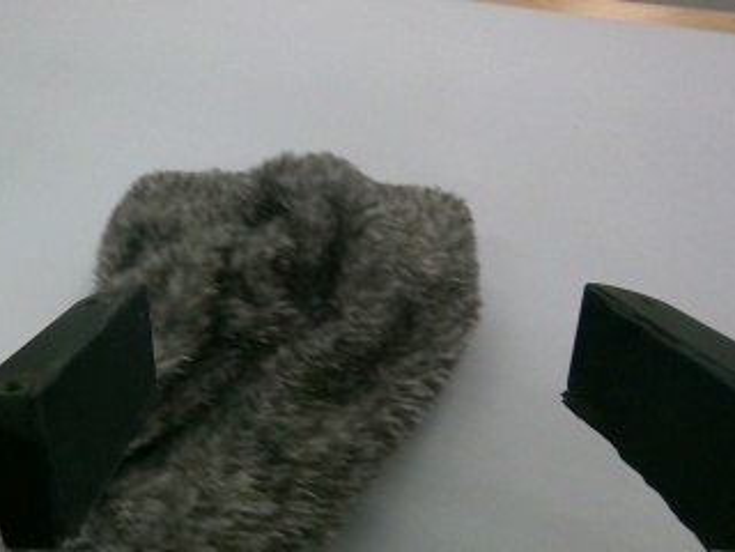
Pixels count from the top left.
Out of the surface at [501, 385] and the grey fuzzy cloth at pixel [295, 334], closest to the camera is the grey fuzzy cloth at pixel [295, 334].
The range from the camera to the surface at [407, 516] is 155 millimetres.
From the lens, the surface at [357, 295] is about 141 millimetres away.
